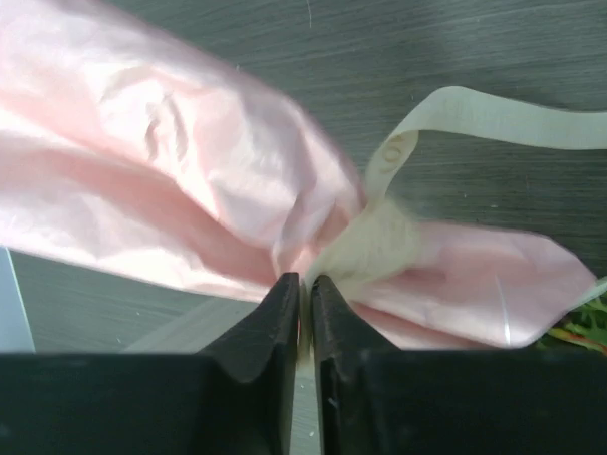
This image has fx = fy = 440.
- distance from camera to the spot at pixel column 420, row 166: 13.0 inches.
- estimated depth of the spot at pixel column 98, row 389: 1.3 inches.
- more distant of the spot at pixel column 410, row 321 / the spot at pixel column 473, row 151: The spot at pixel column 473, row 151.
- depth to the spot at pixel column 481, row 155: 12.1 inches.
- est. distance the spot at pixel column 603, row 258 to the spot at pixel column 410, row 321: 8.4 inches.
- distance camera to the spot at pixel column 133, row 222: 6.6 inches.
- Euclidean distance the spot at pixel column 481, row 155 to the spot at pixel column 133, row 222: 9.6 inches.
